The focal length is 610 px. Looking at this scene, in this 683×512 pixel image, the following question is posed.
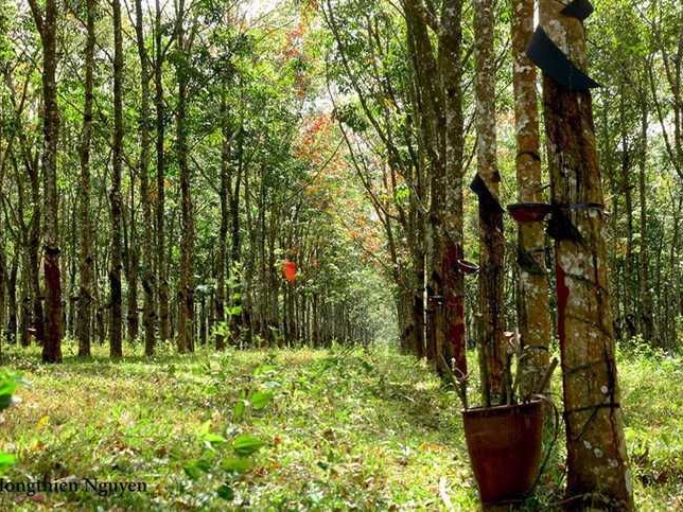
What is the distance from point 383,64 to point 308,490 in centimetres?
1377

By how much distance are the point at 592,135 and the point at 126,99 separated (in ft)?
63.0

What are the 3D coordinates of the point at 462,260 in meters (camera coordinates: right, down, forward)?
(1.94, 0.07, 9.76)

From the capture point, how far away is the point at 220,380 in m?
8.04

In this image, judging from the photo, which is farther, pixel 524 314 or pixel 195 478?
pixel 524 314

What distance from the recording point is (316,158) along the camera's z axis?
91.7ft

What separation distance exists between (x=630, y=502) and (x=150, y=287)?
46.4 ft

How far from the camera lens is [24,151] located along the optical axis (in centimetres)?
1827

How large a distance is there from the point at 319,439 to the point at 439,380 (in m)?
6.00

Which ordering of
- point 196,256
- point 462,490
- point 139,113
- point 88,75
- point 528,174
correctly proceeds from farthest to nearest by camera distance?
point 196,256
point 139,113
point 88,75
point 528,174
point 462,490

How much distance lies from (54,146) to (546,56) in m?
9.87

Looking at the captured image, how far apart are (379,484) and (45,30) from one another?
10.6 m

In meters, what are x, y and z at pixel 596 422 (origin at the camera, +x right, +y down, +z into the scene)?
(1.73, 1.13, 4.15)

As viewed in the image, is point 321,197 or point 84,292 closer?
point 84,292

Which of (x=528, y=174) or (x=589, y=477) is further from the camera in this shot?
(x=528, y=174)

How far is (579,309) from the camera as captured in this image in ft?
13.9

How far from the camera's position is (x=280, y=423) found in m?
6.58

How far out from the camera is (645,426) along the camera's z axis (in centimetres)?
753

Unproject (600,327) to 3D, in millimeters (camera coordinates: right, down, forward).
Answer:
(1789, 490, 4218)

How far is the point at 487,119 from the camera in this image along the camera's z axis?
8.13 meters

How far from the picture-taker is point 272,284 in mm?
28899

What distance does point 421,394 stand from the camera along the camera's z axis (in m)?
9.93

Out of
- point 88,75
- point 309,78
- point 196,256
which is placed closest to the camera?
point 88,75
